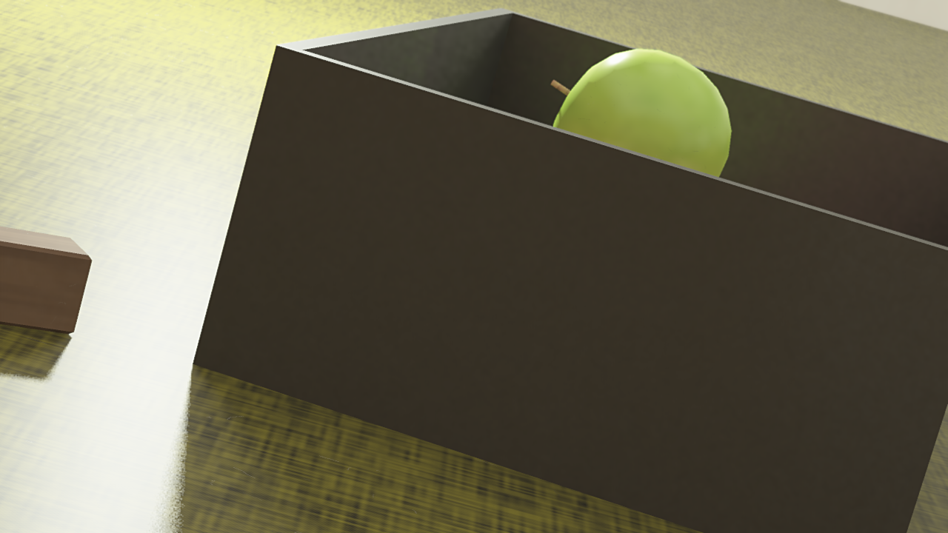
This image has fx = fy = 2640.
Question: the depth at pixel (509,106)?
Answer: 1.30 m.

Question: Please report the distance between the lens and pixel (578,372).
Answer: 0.92 m.

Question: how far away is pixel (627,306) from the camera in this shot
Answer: 0.92 m.

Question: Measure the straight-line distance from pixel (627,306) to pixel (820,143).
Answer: 0.37 m.

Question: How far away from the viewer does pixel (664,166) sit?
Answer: 0.91 m.

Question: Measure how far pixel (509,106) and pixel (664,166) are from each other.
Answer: 0.40 m.

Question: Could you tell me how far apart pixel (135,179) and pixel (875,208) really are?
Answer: 0.35 m.

